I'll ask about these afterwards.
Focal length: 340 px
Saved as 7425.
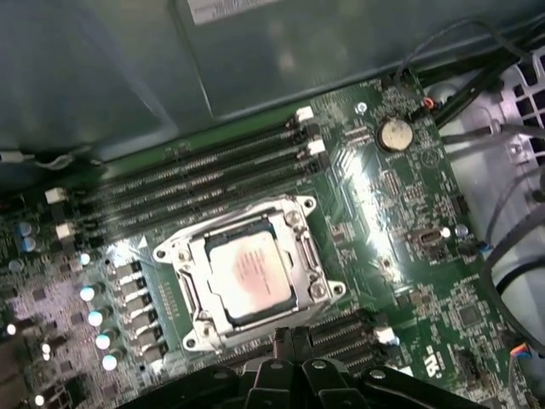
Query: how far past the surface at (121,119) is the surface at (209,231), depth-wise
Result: 3.8 cm.
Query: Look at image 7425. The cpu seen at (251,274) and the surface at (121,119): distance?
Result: 10.8 cm.
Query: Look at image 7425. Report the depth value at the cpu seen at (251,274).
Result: 19.9 cm.
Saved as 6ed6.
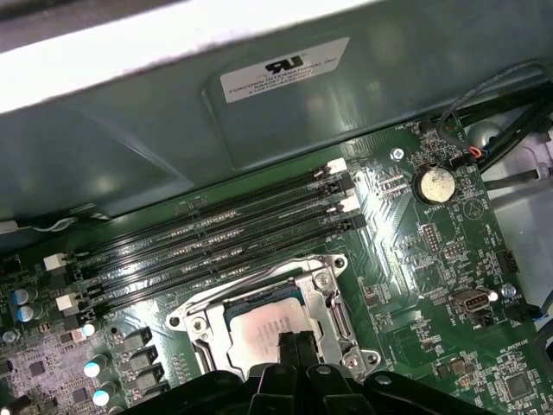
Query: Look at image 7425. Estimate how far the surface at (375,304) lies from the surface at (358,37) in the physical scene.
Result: 15.2 cm.
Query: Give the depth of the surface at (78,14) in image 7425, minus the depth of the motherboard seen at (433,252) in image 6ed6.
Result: -10.4 cm.
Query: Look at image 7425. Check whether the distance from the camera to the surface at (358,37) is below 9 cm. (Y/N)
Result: N.
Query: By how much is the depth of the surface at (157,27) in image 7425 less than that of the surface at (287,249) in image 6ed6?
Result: 8.3 cm.
